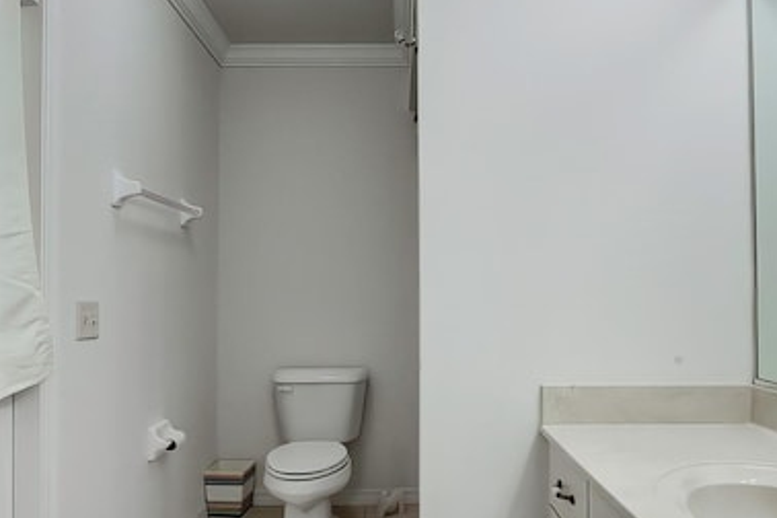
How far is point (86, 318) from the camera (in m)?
1.537
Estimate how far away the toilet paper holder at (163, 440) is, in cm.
196.2
